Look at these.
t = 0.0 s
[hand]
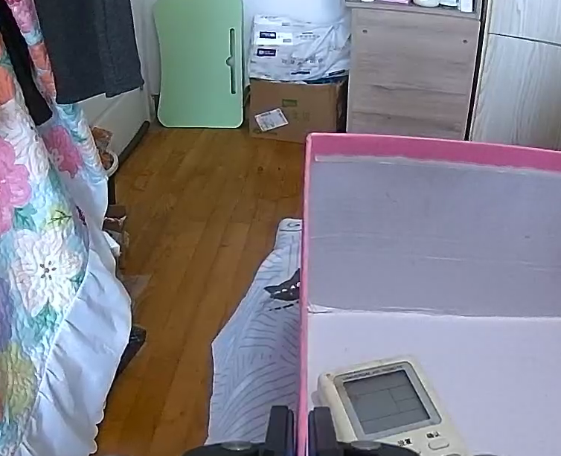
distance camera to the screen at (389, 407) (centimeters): 24.2
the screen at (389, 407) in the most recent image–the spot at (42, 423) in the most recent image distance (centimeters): 85.1
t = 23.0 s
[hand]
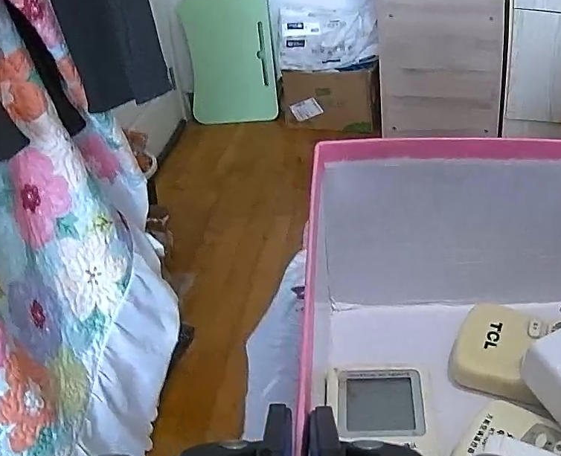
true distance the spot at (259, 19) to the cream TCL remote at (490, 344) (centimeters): 213.5
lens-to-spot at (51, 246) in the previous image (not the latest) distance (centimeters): 95.0
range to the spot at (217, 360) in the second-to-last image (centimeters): 30.9
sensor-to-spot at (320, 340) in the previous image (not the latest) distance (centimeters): 30.3
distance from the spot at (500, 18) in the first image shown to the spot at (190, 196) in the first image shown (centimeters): 124.0
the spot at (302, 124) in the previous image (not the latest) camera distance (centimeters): 219.7
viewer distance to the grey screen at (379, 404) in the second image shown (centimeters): 25.5
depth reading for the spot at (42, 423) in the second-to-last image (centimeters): 89.3
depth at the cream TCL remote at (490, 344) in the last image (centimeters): 27.9
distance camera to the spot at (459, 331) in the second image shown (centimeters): 29.2
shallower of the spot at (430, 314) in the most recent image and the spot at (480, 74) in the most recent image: spot at (430, 314) in the most recent image
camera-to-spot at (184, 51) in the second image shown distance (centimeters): 236.4
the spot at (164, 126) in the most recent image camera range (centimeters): 224.6
